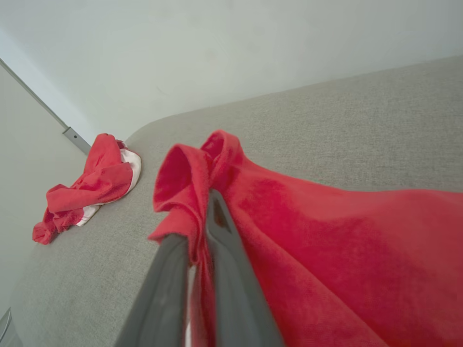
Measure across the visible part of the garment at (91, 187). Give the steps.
Actual size ≈ 23.0 cm
Edge pixels: (42, 243), (127, 148)
Size in the image = √((127 - 42)² + (243 - 148)²) = 127 px
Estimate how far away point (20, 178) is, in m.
0.888
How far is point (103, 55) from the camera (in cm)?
70.0
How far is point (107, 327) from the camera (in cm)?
22.8
